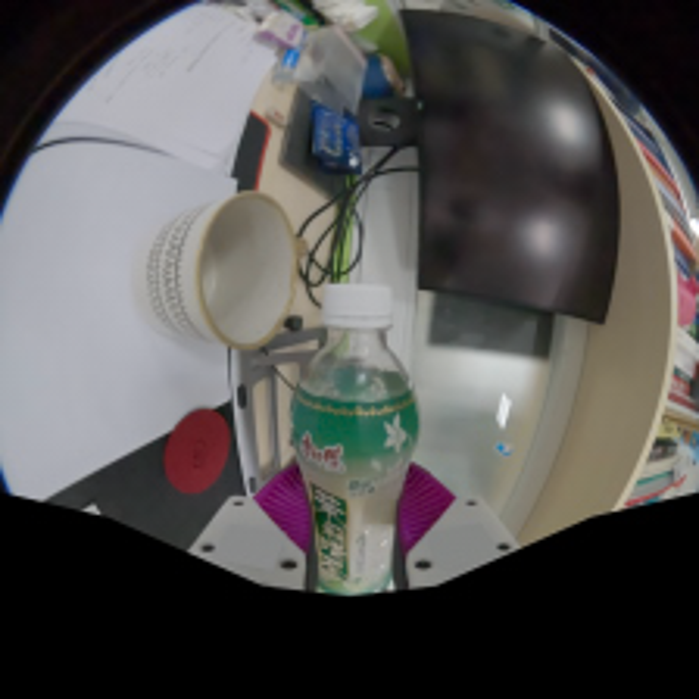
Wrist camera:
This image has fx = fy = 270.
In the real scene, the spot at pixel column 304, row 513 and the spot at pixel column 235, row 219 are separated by 16.7 cm, point to point.
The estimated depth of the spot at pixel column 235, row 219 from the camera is 14.9 cm.
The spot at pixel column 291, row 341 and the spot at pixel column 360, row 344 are 25.1 cm apart.
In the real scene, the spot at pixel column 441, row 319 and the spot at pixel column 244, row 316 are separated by 35.2 cm, point to point.
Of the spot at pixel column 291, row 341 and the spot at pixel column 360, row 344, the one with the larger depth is the spot at pixel column 291, row 341.
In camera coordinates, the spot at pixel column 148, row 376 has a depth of 15.3 cm.
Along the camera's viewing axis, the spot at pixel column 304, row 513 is 9.4 cm out.
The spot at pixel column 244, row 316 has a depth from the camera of 16.8 cm.
